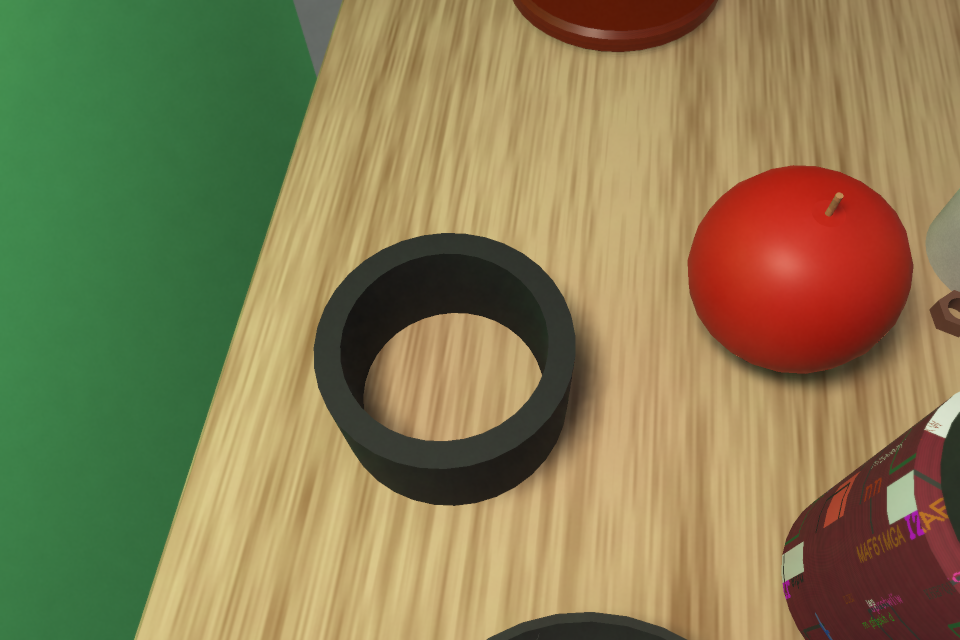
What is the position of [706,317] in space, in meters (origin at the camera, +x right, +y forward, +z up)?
(0.087, 0.294, 0.001)

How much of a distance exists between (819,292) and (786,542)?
3.64 inches

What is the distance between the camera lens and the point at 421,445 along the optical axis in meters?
0.26

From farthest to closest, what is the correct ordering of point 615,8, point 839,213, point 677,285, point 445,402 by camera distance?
1. point 615,8
2. point 677,285
3. point 445,402
4. point 839,213

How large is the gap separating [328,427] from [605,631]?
0.444 feet

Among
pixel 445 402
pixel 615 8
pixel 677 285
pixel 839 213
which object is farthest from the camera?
pixel 615 8

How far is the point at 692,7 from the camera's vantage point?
0.40m

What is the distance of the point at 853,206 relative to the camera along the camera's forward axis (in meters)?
0.27

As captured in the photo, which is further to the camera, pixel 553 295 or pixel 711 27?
pixel 711 27

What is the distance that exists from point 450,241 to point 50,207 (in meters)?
0.27

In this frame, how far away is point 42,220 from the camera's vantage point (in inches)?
16.86

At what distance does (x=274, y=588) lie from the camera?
0.29 metres

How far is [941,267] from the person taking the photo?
33.2 centimetres

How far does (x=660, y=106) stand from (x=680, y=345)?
0.14 meters

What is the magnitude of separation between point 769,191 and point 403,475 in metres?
0.17

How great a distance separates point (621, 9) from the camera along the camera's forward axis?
40.4cm

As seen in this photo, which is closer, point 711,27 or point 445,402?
point 445,402

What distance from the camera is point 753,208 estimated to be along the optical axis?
0.28m

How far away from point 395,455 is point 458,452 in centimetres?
2.1

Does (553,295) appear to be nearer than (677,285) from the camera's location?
Yes

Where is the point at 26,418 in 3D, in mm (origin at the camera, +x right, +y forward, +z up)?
(-257, 432, -56)

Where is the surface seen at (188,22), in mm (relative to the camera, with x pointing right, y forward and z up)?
(-215, 562, 219)

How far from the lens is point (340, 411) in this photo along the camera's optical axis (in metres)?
0.27
